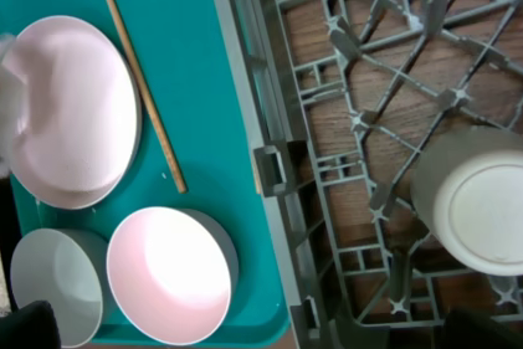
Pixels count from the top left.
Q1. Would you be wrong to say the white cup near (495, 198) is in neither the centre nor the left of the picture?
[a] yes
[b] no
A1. b

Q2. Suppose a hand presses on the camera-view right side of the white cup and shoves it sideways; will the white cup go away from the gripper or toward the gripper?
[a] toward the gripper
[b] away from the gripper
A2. a

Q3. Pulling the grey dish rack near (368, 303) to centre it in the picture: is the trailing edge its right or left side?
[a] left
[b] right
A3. b

